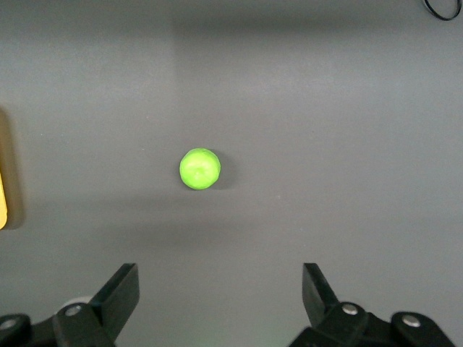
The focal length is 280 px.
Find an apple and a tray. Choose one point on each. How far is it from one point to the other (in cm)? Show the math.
Apple: at (199, 168), depth: about 50.0 cm
Tray: at (2, 196), depth: about 56.5 cm
Difference across the image: about 41.3 cm
Depth difference = 56.5 - 50.0 = 6.5 cm
Distance = sqrt(difference across the image^2 + depth difference^2) = sqrt(41.3^2 + 6.5^2) = 41.8 cm
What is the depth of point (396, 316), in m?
0.101
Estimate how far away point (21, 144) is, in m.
0.565
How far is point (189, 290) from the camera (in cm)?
62.8
